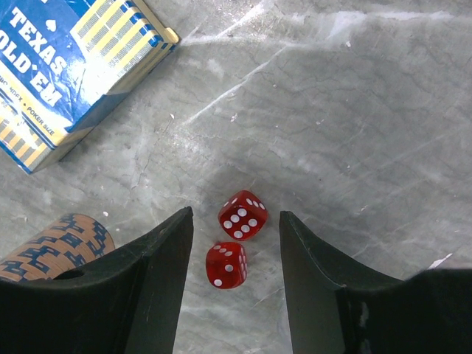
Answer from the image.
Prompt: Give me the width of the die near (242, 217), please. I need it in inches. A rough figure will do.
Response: 1 in.

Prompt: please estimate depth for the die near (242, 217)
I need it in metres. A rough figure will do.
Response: 0.15 m.

